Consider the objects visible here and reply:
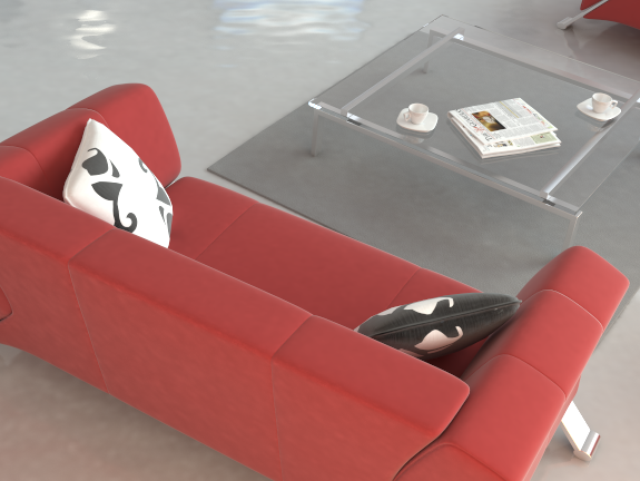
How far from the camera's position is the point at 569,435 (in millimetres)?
2967

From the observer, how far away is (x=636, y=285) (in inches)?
144

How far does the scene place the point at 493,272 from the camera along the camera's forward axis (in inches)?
144

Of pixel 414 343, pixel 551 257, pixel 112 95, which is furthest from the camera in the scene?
pixel 551 257

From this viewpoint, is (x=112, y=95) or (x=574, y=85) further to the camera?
(x=574, y=85)

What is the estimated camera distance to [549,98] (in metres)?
4.15

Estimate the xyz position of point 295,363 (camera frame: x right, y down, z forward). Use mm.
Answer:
(-55, 274, 2187)

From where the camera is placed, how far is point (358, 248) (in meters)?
3.09

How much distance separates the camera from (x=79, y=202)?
2.70 metres

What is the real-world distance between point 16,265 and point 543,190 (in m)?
1.93

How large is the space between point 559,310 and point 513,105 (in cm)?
172

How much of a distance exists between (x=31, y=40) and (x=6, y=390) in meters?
2.38

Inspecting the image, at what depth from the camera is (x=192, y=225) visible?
3.12m

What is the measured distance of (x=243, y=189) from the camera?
3981 millimetres

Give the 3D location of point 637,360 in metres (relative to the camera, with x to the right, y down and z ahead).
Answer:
(1.07, 0.40, 3.36)

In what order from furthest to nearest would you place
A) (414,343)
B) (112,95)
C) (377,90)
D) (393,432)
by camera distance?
(377,90) → (112,95) → (414,343) → (393,432)

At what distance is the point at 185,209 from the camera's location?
3.18 m

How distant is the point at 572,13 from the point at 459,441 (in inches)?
159

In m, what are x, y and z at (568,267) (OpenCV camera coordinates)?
(0.65, 0.07, 2.61)

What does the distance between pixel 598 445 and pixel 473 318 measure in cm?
90

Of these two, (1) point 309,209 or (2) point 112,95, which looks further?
(1) point 309,209

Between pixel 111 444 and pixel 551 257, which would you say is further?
pixel 551 257

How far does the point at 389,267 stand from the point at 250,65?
2097mm
